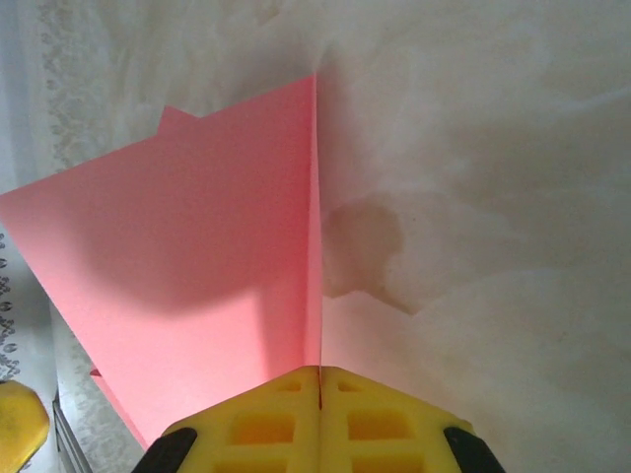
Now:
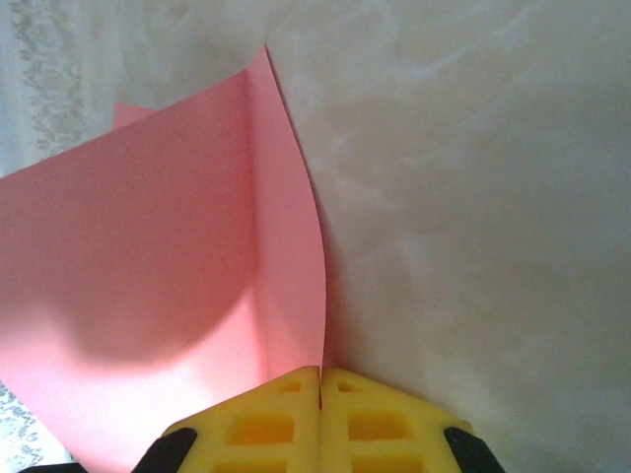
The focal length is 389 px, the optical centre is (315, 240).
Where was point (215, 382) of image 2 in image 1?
hidden
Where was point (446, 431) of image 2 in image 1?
on the gripper
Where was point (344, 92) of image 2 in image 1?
[468, 113]
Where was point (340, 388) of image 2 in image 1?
on the gripper
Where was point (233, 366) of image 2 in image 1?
hidden
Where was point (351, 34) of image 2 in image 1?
[484, 57]
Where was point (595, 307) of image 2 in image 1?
out of view
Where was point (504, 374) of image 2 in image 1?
out of view
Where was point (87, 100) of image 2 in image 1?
[132, 92]
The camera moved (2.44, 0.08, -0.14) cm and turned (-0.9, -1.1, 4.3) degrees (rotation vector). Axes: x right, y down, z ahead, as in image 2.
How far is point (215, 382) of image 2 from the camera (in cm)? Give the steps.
Match in image 1: hidden, so can't triangulate
Estimated depth ≈ 12.2 cm
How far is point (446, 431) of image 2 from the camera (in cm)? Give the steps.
Match in image 1: it moves with the camera, so can't triangulate
Estimated depth ≈ 6.2 cm
